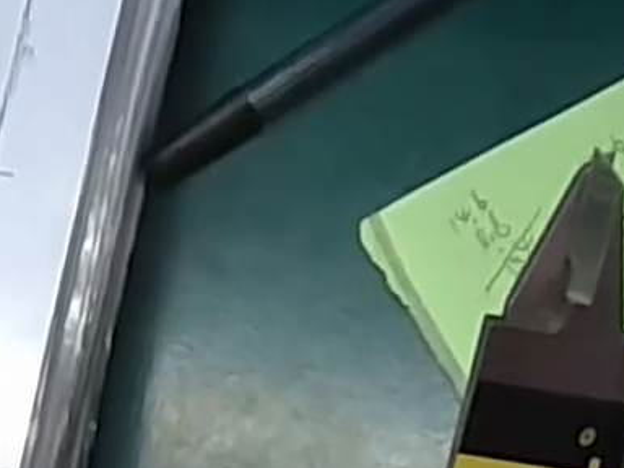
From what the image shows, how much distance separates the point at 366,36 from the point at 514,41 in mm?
32

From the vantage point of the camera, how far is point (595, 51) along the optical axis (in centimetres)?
24.4

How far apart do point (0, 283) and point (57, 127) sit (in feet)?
0.099

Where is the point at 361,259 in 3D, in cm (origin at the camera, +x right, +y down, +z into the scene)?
(1.0, 0.5, 23.1)

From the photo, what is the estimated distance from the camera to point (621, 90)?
0.234 m

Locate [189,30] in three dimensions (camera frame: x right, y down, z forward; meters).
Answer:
(-0.027, -0.045, 0.257)

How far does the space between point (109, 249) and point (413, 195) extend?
62 mm

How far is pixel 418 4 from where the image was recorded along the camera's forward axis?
9.69 inches

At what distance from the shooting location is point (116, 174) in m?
0.218

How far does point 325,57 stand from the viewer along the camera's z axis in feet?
0.794

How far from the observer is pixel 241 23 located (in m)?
0.261

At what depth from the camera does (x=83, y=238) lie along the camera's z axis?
209 mm

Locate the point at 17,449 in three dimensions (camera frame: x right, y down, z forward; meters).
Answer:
(-0.049, 0.036, 0.192)

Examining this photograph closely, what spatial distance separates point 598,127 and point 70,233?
0.107 m

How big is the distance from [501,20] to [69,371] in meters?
0.117

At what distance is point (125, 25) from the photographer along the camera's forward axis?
22.1 cm

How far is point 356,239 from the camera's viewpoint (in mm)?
232
